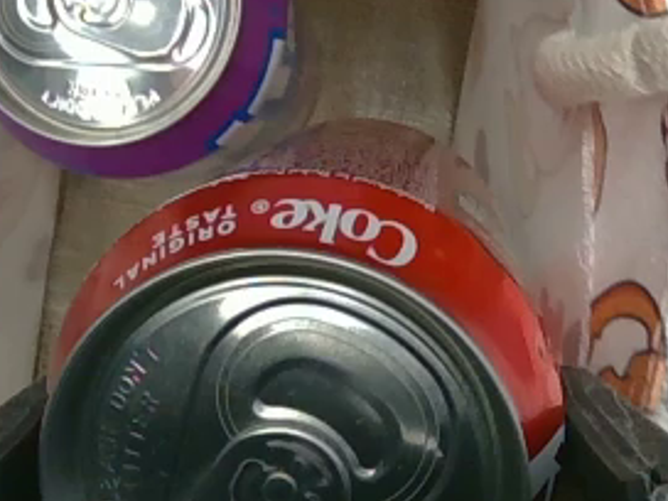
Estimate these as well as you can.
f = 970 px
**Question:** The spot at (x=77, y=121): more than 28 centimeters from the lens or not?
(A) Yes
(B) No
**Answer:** B

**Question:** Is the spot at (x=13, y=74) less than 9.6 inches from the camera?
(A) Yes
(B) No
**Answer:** A

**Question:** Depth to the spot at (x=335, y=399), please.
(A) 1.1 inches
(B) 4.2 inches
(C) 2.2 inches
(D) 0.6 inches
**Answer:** B

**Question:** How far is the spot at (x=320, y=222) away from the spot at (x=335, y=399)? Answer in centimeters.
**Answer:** 2.0 centimeters

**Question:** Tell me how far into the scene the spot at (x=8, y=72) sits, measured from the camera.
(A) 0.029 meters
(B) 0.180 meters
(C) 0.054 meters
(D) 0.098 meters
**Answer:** B

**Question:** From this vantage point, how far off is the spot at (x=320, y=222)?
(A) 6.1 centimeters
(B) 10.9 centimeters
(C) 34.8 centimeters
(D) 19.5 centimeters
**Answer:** B

